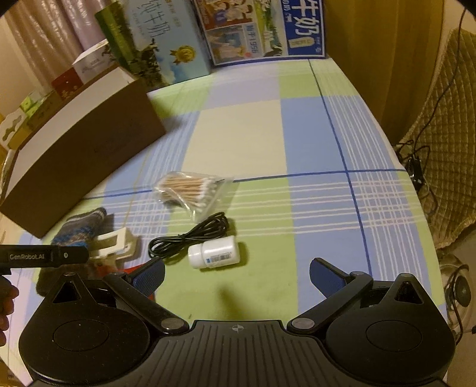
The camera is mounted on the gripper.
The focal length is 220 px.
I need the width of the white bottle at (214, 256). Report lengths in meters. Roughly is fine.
0.03 meters.
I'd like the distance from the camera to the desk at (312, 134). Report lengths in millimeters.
295 millimeters.
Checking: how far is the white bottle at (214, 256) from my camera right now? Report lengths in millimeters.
206 millimeters.
